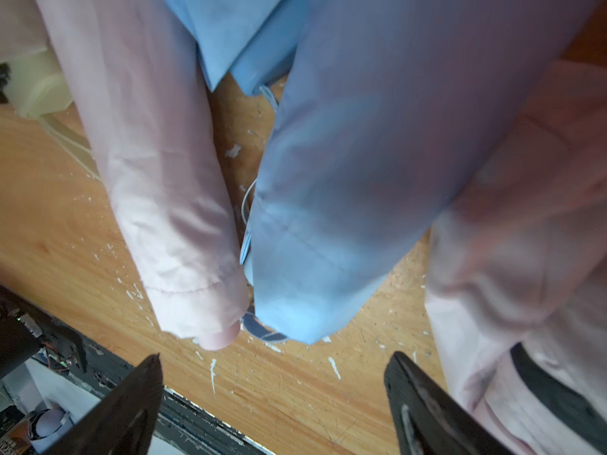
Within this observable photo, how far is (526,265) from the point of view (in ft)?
0.321

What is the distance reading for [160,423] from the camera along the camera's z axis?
0.325 m

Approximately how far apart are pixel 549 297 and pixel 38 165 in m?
0.340

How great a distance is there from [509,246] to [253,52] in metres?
0.109

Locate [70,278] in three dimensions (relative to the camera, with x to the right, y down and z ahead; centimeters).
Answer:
(-25.9, 5.3, 25.7)

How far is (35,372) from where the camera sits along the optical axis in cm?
44.4

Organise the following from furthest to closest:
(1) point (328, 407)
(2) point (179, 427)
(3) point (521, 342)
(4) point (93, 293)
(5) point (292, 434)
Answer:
1. (2) point (179, 427)
2. (4) point (93, 293)
3. (5) point (292, 434)
4. (1) point (328, 407)
5. (3) point (521, 342)

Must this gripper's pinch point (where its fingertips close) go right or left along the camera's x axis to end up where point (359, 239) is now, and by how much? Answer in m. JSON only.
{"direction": "right", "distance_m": 0.027}

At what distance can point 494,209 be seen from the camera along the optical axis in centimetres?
9.0

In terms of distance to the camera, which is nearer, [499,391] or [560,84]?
[560,84]

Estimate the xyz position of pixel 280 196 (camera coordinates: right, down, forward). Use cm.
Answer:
(-0.9, -1.0, 8.7)

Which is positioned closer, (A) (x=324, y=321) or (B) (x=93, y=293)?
(A) (x=324, y=321)

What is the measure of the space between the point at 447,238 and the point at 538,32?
0.208 feet

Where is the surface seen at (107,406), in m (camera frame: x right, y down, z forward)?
(-0.052, 0.045, 0.064)

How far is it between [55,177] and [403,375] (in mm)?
286

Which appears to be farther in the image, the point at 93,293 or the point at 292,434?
the point at 93,293

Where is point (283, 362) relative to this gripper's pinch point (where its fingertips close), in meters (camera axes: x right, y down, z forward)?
(-0.006, 0.048, 0.102)

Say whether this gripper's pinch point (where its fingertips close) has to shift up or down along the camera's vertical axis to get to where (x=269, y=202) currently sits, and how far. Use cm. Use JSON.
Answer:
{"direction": "up", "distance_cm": 5.7}

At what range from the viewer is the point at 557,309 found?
0.316ft

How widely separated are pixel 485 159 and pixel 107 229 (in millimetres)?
255

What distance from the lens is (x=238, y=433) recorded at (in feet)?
0.884

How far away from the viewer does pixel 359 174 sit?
7.8 cm

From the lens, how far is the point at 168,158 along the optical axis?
0.344 feet

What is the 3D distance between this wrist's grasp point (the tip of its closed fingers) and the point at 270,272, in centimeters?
3.3

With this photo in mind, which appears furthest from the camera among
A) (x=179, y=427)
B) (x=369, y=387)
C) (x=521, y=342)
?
(x=179, y=427)

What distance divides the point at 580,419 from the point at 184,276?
163 mm

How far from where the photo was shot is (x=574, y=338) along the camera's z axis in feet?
0.312
